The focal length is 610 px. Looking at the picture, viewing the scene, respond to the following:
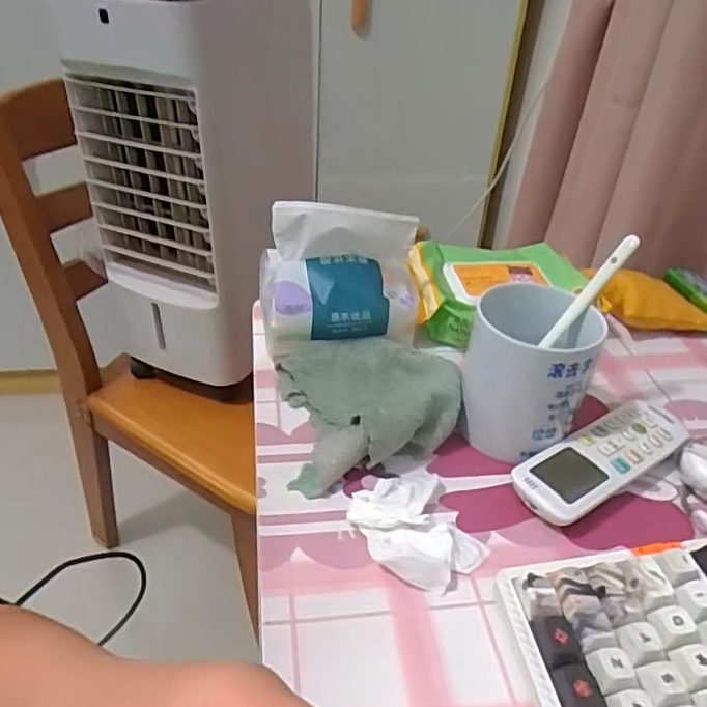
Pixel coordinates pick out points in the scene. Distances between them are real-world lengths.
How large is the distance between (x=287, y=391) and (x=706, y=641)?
293 millimetres

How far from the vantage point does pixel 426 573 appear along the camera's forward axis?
1.086 feet

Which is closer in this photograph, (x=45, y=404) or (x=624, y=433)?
(x=624, y=433)

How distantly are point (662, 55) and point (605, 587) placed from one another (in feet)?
1.735

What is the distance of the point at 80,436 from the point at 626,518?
2.911 ft

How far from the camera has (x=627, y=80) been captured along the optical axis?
0.681 meters

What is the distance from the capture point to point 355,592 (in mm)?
328

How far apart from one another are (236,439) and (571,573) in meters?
0.598

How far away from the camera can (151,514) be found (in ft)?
3.787

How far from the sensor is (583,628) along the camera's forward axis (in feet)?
0.952

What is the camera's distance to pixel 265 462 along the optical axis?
400mm

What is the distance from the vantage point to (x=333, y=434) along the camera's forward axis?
1.316 feet

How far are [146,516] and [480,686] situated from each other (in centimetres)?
98.4

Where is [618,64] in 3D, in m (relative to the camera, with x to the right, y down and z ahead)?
(0.301, -0.328, 0.693)

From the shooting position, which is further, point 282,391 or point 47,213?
point 47,213

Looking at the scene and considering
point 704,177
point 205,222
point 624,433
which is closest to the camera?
point 624,433

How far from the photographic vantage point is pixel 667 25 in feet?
1.946

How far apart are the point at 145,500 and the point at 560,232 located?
866mm

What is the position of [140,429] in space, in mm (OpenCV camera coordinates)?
(-302, 108, 866)

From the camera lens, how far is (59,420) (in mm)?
1458

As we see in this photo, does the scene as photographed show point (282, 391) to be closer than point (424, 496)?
No

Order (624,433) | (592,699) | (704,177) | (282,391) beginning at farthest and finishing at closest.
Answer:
(704,177) → (282,391) → (624,433) → (592,699)

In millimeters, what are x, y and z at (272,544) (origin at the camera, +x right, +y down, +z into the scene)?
(-47, 111, 353)
